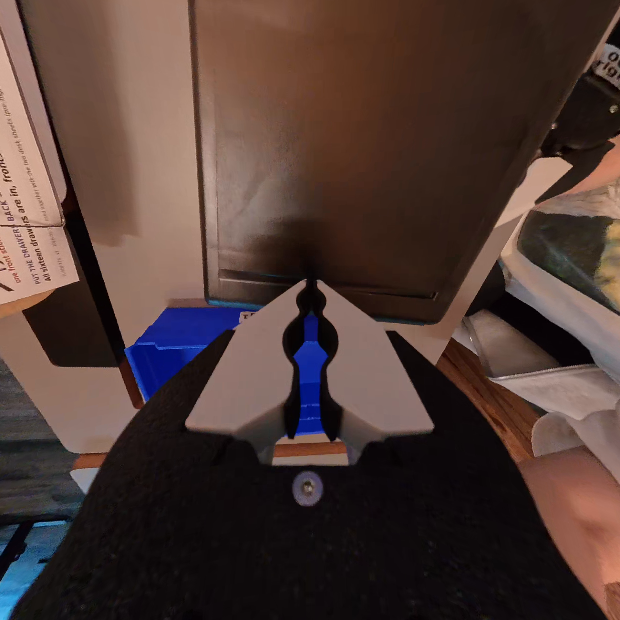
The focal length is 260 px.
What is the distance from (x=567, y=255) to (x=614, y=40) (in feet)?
1.011

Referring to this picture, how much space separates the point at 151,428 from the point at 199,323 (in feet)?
1.022

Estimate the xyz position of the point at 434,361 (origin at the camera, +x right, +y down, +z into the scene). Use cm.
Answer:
(25.9, 10.8, 54.1)

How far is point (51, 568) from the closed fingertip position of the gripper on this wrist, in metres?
0.131

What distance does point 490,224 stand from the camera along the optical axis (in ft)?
0.477

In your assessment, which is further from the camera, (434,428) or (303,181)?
(303,181)

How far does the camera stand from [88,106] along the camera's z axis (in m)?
0.255

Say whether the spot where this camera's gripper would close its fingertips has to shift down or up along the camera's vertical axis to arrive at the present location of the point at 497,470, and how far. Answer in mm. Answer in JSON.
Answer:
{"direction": "down", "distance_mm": 49}

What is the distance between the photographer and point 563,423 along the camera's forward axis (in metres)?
0.377

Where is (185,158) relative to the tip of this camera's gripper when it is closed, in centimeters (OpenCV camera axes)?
(-13.8, -15.4, 13.6)

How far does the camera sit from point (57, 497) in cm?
207.2

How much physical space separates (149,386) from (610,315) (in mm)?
650

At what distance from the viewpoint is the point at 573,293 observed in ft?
1.340

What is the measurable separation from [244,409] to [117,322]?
448 millimetres

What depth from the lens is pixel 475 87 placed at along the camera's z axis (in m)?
0.108

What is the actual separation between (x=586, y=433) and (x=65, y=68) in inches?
25.88

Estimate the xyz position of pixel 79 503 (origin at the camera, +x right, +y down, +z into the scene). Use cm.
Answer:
(-192.2, 161.3, 216.7)

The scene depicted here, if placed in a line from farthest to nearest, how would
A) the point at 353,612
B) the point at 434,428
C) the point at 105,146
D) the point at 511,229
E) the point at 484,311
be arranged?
the point at 484,311 → the point at 511,229 → the point at 105,146 → the point at 434,428 → the point at 353,612

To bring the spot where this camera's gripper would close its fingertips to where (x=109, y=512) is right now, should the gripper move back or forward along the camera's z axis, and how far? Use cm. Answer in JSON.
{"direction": "back", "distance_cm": 10.3}

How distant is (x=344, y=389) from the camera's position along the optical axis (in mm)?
75

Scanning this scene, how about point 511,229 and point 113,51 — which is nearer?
point 113,51

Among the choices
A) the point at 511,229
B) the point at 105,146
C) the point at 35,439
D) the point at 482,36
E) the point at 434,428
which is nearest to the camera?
the point at 434,428

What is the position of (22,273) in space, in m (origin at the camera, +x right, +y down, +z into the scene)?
(-0.232, -0.029, 0.210)

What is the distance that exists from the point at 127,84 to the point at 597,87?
1.350 feet

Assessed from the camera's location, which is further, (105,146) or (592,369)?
(592,369)

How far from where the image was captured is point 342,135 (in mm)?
113

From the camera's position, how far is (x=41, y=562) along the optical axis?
2.621 metres
